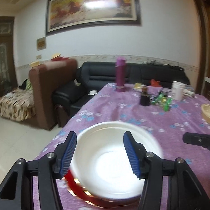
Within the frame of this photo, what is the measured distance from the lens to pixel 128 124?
0.21m

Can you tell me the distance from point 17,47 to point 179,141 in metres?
3.67

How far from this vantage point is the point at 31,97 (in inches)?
49.75

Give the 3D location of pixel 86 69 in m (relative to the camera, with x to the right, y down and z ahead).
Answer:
(-0.293, -0.580, 1.690)

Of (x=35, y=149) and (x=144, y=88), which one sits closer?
(x=144, y=88)

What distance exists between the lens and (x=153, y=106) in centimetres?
50.9

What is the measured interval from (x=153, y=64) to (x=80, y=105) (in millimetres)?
1318

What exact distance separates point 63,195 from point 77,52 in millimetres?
2102

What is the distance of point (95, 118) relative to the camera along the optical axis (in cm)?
39.8

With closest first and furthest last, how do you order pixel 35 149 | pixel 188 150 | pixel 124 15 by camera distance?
pixel 188 150
pixel 35 149
pixel 124 15

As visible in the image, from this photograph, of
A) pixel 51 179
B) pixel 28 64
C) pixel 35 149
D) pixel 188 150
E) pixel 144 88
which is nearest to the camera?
pixel 51 179

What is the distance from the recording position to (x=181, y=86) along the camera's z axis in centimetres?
54.3

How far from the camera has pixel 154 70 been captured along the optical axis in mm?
1493

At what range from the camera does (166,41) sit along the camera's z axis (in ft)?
4.61

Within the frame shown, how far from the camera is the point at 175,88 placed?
57.1cm

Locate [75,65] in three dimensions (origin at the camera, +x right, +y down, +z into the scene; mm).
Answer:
(-520, -696, 1796)

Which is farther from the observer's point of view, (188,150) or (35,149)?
(35,149)

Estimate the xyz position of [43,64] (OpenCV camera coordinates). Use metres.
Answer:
(-0.750, -0.501, 1.123)

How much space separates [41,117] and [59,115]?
276 mm

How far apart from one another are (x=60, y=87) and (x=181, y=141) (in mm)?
1553

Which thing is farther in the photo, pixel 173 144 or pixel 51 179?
pixel 173 144

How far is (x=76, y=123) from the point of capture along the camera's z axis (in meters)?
0.37

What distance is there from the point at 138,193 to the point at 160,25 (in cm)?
210.1
